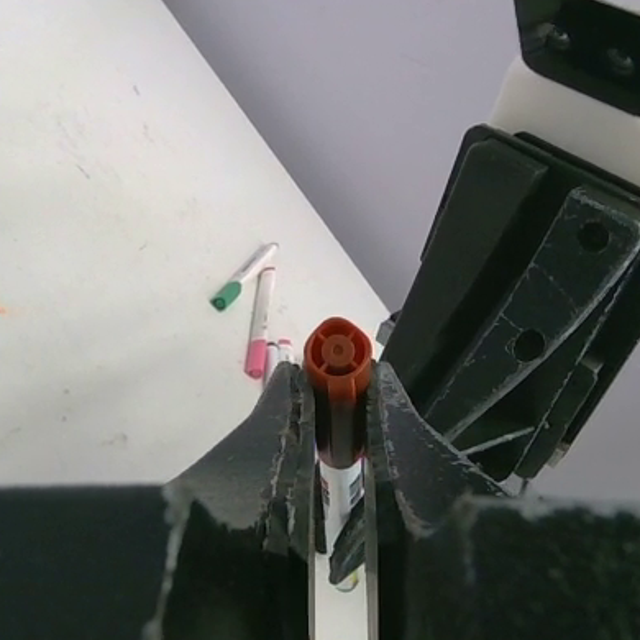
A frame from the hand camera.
Between the orange cap seen at (337, 352) and the pen seen at (265, 286), what's closest to the camera? Return JSON.
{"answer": "orange cap"}
Hey, how wide's the orange cap seen at (337, 352), in cm? Return JSON.
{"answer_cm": 1.4}
Please estimate how far the orange cap seen at (337, 352) lies from the pen seen at (265, 286). Measure in cm. Return JSON.
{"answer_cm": 42.3}
